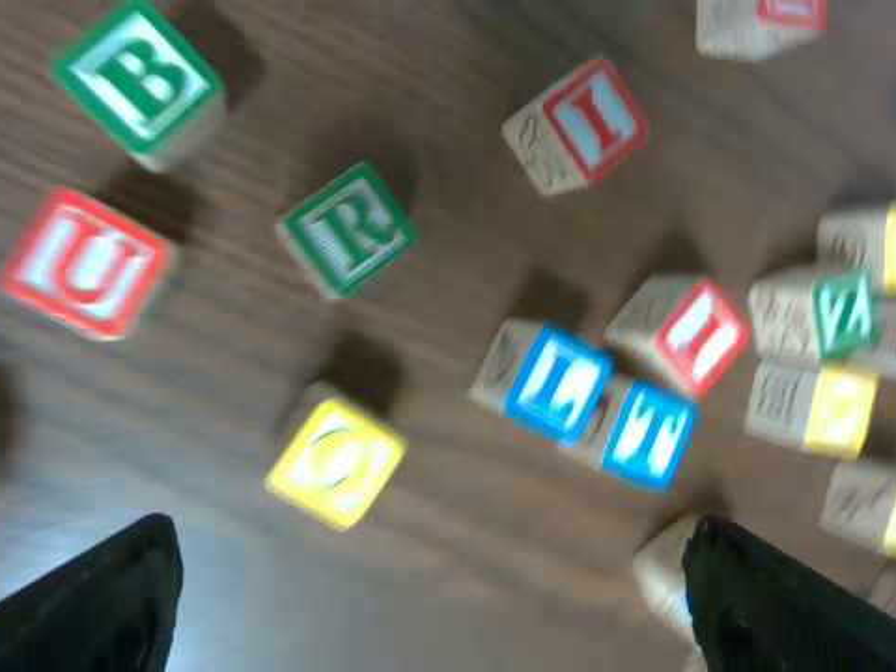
**Question:** If the pale wooden cube at x=885, y=504 stays put and the red-faced cube at x=84, y=271 is nudged so they separate, which way is the red-faced cube at x=84, y=271 nudged, left or right, as the camera sees it?
**Answer:** Left.

**Question:** If the pale wooden cube at x=885, y=504 and the red-faced cube at x=84, y=271 are sorted by x with reverse=False, which ends up last, the pale wooden cube at x=885, y=504 or the red-faced cube at x=84, y=271?
**Answer:** The pale wooden cube.

**Question:** First claim: the pale wooden cube at x=885, y=504 is not nearer the camera than the red-faced cube at x=84, y=271. Second claim: the red-faced cube at x=84, y=271 is not nearer the camera than the pale wooden cube at x=885, y=504. Which is accurate, the first claim or the second claim?
**Answer:** The first claim.

**Question:** If the picture were flipped upside down, would the yellow-faced cube at x=335, y=467 be below the red-faced cube at x=84, y=271?
**Answer:** No.

